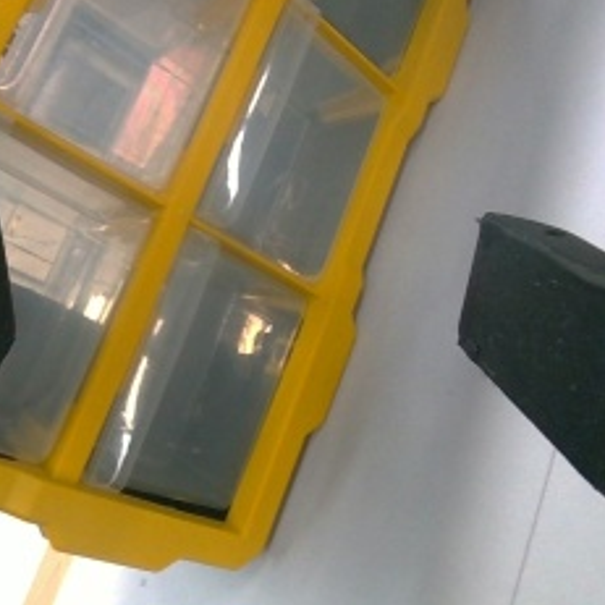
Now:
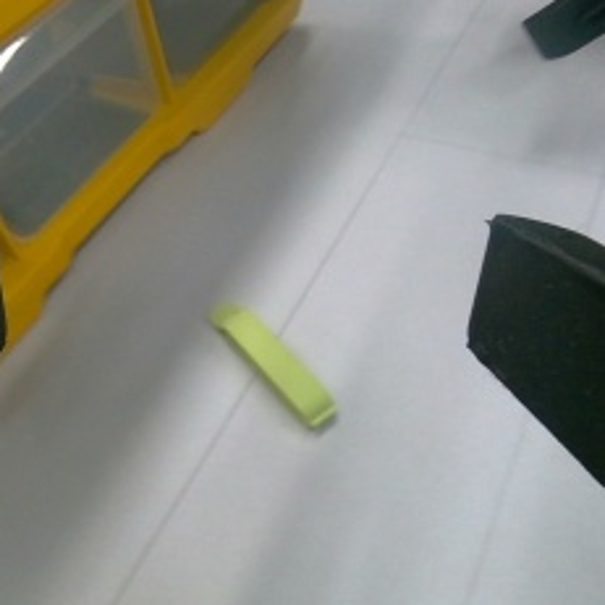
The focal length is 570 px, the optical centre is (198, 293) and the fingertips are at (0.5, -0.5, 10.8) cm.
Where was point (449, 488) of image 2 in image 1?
out of view
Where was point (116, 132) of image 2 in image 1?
[358, 143]
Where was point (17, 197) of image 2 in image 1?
[295, 247]
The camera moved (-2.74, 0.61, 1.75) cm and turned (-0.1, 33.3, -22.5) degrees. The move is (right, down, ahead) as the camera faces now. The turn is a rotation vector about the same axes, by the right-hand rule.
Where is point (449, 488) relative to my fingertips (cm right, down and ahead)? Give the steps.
In image 1: out of view, so can't triangulate
Estimated depth ≈ 18.6 cm
Right of the camera = (x - centre x) × depth / focal length = (449 - 198) × 18.6 / 570 = 8.2 cm
Down from the camera = (y - centre y) × depth / focal length = (488 - 293) × 18.6 / 570 = 6.4 cm
Offset = (right, down, depth) - fingertips = (8.2, 6.4, 18.6) - (0.5, -0.5, 10.8) = (7.7, 6.9, 7.8) cm
Would closing now pinch that exact spot? no
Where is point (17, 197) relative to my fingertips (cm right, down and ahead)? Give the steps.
In image 1: (295, 247)
Lens distortion: small
Corrected for the turn = (295, 247) rotated by (0.1, -33.3, 22.5) degrees = (-30, 217)
Parallax in x = -30 - 17 = -47 px
Pixels from centre = -30 - 198 = -228 px
Depth = (focal length × move right - pixels from centre × move ahead) / parallax = (570 × (-2.74) - (-228) × 1.75) / (-47) = (-1561.8 - (-399)) / (-47) = -1162.8 / (-47) = 24.7 cm
Right of the camera = (x - centre x) × depth / focal length = (17 - 198) × 24.7 / 570 = -7.8 cm
Down from the camera = (y - centre y) × depth / focal length = (197 - 293) × 24.7 / 570 = -4.2 cm
Offset = (right, down, depth) - fingertips = (-7.8, -4.2, 24.7) - (0.5, -0.5, 10.8) = (-8.3, -3.7, 13.9) cm
Would closing now pinch that exact spot? no
